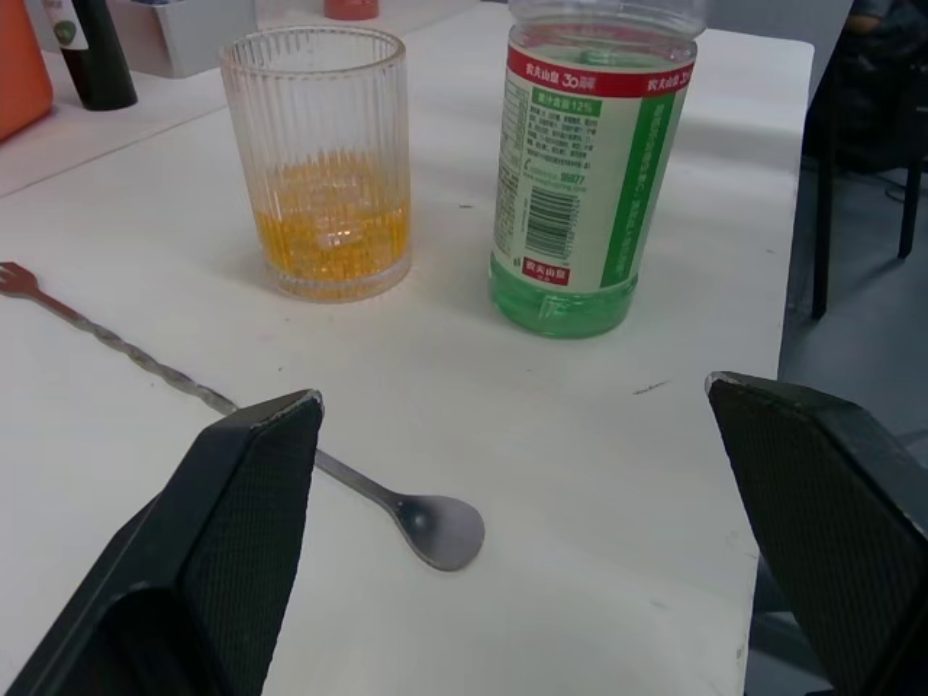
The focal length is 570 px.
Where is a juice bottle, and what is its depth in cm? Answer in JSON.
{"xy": [592, 158], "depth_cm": 18.4}
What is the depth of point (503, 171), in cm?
21.0
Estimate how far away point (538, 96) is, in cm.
18.1
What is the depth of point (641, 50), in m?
0.170
